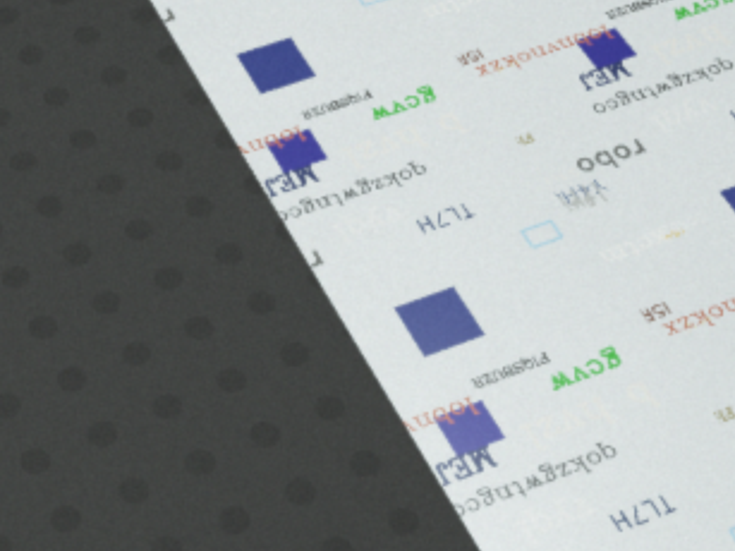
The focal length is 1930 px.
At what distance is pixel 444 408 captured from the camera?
0.550 metres

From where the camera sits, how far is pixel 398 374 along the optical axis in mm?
556

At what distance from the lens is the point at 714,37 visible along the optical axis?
2.122ft

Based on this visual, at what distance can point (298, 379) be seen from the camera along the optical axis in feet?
1.811

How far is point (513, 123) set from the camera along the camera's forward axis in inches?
24.31

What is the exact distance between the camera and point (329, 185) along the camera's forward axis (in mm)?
596

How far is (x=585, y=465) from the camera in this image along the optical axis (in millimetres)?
543

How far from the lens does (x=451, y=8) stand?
0.647 meters
